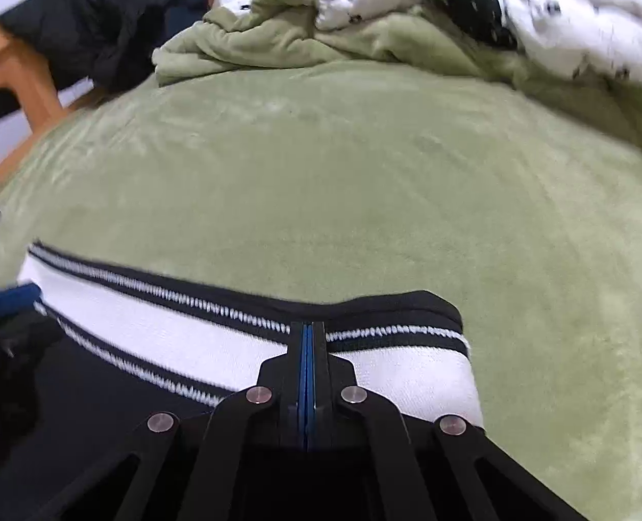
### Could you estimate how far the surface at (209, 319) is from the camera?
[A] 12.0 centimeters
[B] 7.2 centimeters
A

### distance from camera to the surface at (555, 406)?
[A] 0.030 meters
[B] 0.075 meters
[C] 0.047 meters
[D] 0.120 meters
D

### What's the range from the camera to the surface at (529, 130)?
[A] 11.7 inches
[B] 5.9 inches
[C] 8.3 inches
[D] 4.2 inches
A

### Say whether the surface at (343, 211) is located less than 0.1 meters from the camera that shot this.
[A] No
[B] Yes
A

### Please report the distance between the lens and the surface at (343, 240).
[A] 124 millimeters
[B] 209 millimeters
B

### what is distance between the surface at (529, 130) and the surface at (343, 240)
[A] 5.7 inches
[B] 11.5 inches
B

